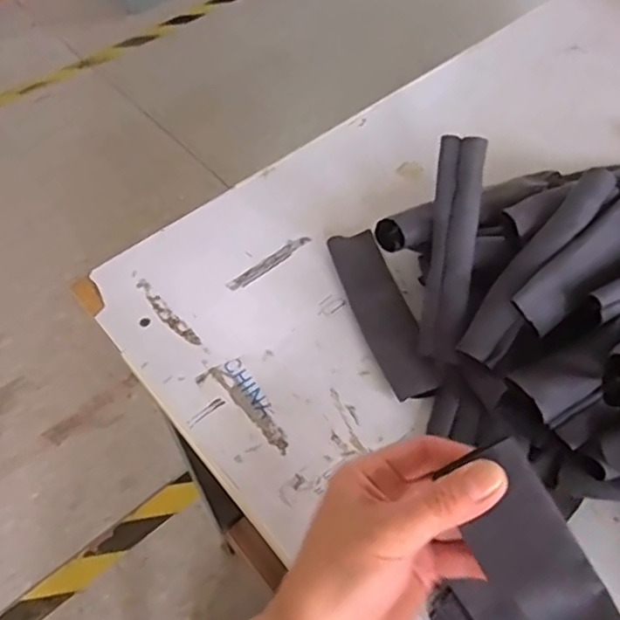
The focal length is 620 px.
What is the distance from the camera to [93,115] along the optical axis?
6.530 ft

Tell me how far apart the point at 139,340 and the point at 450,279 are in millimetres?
232

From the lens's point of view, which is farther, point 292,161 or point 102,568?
point 102,568

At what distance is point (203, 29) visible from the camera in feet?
6.811

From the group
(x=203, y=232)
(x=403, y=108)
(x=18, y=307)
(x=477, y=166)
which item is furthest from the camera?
(x=18, y=307)

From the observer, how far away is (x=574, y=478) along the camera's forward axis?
0.381 m

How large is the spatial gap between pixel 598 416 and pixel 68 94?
6.507 feet

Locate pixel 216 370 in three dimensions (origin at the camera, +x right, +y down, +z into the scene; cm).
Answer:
(-6.9, 4.4, 45.6)

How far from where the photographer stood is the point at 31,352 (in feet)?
4.499

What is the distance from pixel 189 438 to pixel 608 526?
0.275m

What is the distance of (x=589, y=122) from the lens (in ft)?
1.974

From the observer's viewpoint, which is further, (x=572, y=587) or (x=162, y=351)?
(x=162, y=351)

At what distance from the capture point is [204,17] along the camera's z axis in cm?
211.0

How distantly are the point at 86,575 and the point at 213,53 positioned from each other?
1.603 m

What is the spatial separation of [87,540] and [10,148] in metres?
1.340

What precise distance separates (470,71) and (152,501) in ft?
3.028

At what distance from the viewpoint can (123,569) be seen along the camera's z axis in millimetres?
1087

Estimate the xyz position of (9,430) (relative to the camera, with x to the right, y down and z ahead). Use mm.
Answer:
(-611, 244, 1269)

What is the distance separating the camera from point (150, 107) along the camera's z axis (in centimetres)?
201.9

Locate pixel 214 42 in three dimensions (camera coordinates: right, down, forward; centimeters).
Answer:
(-31.3, -87.5, 204.1)

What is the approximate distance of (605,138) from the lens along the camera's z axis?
589mm

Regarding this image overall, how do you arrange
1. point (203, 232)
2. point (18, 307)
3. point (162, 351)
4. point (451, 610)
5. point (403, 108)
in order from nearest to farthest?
point (451, 610) → point (162, 351) → point (203, 232) → point (403, 108) → point (18, 307)

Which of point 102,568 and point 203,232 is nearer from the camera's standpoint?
point 203,232
